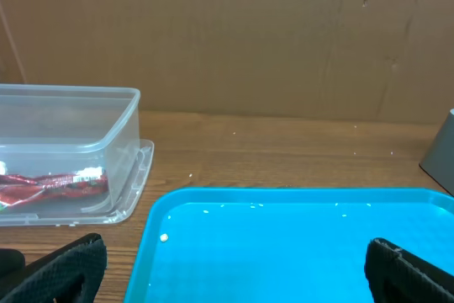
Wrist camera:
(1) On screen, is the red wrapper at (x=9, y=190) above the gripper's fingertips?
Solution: Yes.
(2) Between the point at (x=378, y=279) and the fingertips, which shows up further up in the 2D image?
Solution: In the 2D image, the fingertips appear further up.
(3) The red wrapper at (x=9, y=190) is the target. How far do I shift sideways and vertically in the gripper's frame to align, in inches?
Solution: It's 10.2 inches to the left and 4.0 inches down.
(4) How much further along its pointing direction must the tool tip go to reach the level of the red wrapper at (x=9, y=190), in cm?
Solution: The red wrapper at (x=9, y=190): 18.4 centimeters.
